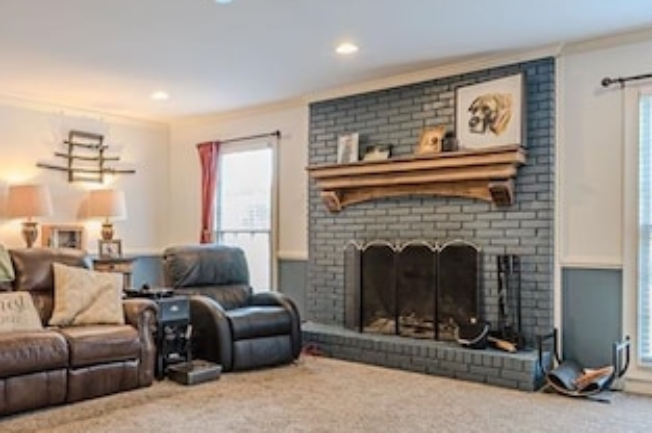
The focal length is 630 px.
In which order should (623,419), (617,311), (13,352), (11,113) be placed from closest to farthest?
(13,352) < (623,419) < (617,311) < (11,113)

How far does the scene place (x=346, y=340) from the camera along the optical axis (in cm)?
568

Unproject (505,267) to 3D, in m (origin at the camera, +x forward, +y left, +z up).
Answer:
(5.33, -1.37, -0.40)

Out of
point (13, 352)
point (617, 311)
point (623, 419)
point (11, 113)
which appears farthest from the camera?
point (11, 113)

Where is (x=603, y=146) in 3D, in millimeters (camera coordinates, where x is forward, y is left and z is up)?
(5056, -1968, 510)

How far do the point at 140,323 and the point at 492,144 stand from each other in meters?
3.08

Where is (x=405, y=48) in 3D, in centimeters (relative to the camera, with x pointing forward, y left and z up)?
(503, -57, 129)

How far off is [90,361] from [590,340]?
143 inches

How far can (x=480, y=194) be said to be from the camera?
17.9 feet

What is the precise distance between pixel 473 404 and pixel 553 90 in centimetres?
247

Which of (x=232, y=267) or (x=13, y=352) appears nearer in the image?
(x=13, y=352)

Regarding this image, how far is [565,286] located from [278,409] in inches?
97.9

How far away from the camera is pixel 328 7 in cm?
401

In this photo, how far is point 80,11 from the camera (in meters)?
3.80

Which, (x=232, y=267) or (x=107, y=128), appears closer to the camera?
(x=232, y=267)

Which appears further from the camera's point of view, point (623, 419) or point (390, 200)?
point (390, 200)

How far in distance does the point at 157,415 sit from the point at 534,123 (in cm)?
358

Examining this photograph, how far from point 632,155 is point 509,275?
47.9 inches

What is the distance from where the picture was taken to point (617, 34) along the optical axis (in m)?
4.94

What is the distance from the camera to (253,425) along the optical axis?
144 inches

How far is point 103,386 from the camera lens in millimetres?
4035

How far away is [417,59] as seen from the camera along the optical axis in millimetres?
5352

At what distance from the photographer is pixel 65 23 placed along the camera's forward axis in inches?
158
